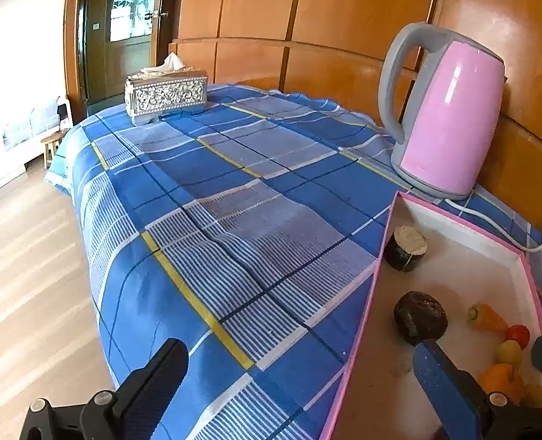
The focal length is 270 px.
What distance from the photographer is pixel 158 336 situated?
0.560ft

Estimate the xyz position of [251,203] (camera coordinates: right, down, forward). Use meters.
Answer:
(-0.020, -0.017, 0.284)

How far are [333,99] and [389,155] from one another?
0.299 meters

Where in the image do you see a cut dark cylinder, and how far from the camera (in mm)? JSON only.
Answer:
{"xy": [406, 247], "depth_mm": 207}

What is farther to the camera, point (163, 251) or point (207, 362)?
point (163, 251)

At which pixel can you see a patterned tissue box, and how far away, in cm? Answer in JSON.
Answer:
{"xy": [166, 94], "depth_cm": 47.9}

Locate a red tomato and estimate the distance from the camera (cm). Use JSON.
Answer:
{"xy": [518, 334], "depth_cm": 14.2}

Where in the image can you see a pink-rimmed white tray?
(366, 325)

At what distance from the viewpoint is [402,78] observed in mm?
478

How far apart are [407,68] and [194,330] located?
602 mm

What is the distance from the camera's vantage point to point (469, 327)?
0.560 feet

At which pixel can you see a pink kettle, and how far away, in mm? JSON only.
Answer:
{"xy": [447, 117], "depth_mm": 283}

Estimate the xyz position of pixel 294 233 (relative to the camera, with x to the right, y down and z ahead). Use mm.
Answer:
(22, 12, 249)

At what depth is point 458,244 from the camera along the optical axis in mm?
257

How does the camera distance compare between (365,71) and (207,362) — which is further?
(365,71)

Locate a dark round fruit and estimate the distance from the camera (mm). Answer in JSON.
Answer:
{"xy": [420, 318], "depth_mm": 155}

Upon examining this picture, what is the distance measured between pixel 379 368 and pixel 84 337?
85.4 cm

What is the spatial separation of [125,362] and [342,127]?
1.732 feet

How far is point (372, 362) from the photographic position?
0.494 ft

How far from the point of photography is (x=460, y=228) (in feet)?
0.829

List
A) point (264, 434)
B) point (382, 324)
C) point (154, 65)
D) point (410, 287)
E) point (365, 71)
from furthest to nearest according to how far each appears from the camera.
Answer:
point (154, 65) → point (365, 71) → point (410, 287) → point (382, 324) → point (264, 434)

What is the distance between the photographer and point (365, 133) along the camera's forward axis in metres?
0.499

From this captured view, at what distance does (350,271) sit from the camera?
0.715ft
